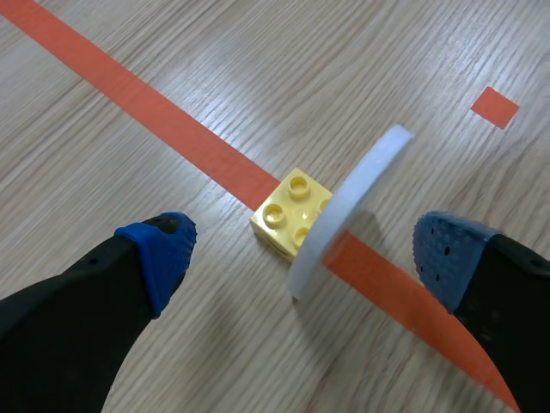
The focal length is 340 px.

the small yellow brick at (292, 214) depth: 0.144 m.
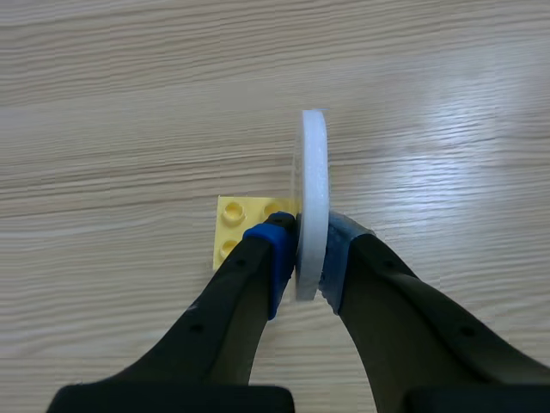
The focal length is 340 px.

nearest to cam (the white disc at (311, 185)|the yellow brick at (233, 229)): The white disc.
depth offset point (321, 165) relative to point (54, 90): -0.154 m.
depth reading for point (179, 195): 0.212 m.
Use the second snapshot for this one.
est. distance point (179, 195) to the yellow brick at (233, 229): 0.071 m.
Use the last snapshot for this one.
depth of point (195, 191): 0.211 m.
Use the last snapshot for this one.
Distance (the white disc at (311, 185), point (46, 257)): 0.200 m.
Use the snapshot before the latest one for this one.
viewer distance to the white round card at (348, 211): 0.081 m.
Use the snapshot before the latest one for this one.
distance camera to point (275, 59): 0.193 m.
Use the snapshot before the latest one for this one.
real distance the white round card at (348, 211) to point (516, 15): 0.207 m.
